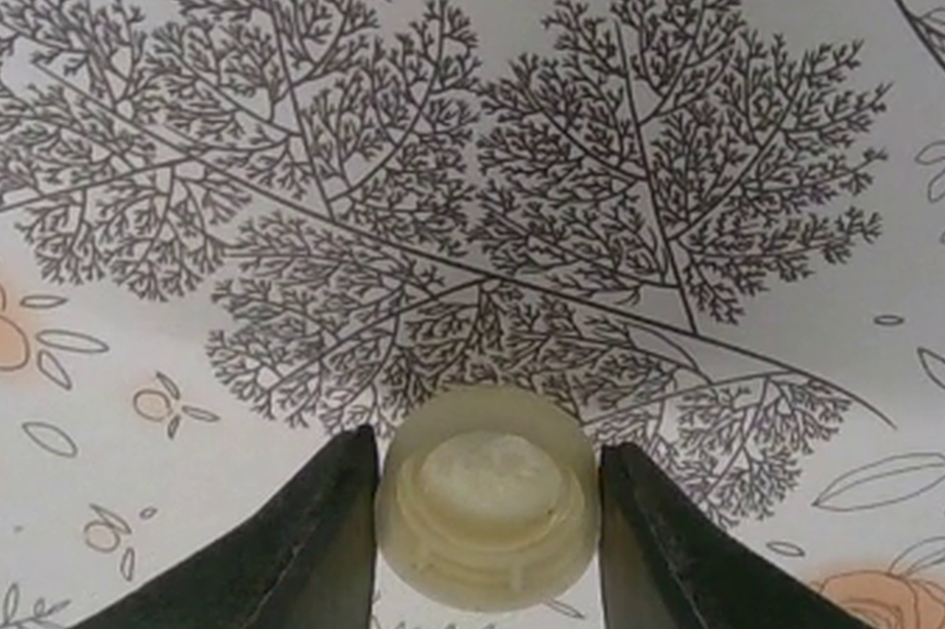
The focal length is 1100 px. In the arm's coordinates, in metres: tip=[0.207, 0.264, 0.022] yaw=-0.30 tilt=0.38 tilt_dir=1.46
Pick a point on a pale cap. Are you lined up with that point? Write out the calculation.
Pale cap: at (490, 510)
Spot straight below the gripper: (487, 461)
Error right in the image: about 0.001 m
Error up in the image: about -0.005 m
Image right, in the arm's axes = (cos(yaw), sin(yaw)) = (cos(-0.30), sin(-0.30)) = (0.955, -0.296)
Image up, in the arm's axes = (-sin(yaw), cos(yaw)) = (0.296, 0.955)
Move = error right * image right + error up * image up = 0.001 * (0.955, -0.296) + (-0.005) * (0.296, 0.955) = (-0.001, -0.005) m
Goal = tip + move = (0.207, 0.264) + (-0.001, -0.005) = (0.206, 0.259) m
Length of the move = sqrt((-0.001)^2 + (-0.005)^2) = 0.005 m
Lined up (within 0.02 m)? 0.005 < 0.02, so yes
